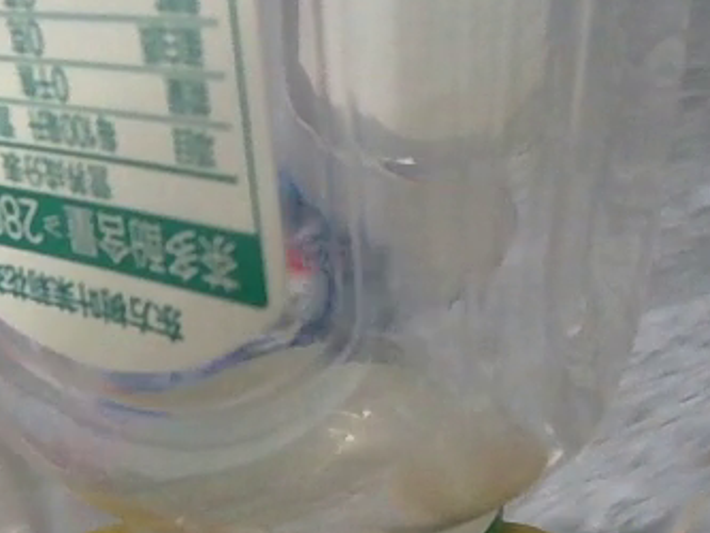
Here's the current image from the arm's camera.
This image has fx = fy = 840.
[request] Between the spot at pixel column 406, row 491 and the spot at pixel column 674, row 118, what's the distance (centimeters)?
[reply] About 14 cm, straight-line.
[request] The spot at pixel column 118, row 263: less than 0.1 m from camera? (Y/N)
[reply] Y
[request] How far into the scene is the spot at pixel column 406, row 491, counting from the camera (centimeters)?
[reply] Somewhere near 7 cm.
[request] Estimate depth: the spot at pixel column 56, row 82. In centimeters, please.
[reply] It's 6 cm away.
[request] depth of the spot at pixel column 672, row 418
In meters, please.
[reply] It's 0.20 m away.
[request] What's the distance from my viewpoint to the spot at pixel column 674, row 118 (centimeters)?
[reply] Its depth is about 19 cm.
